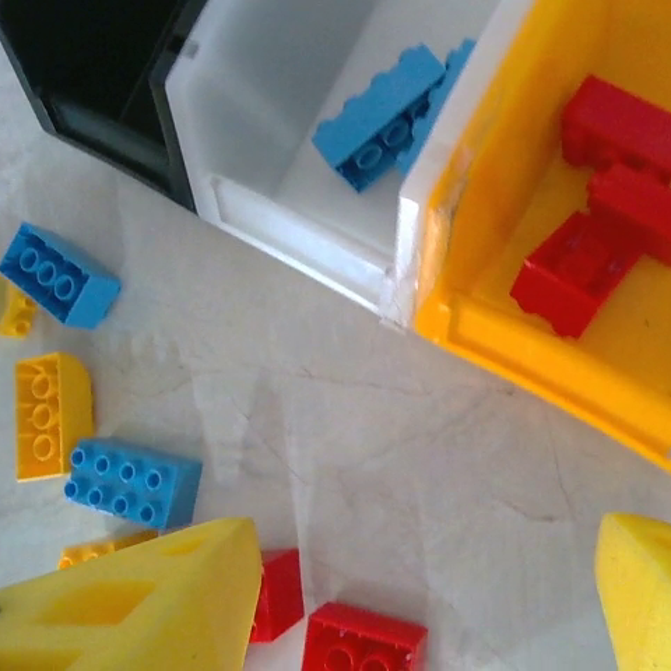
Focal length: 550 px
Is the gripper located left or right of the blue lego at (55, 273) in the camera view?
=> Right
left or right: which way must the red lego at (347, 636) be moved to line up with the gripper?
=> Right
Looking at this image, if the gripper moves 50 cm forward, will the fingertips travel beyond the blue lego at (55, 273)? Return a boolean.
=> True
As the frame is displayed, does the red lego at (347, 636) sit down or up from the blue lego at (55, 273)?
=> Down
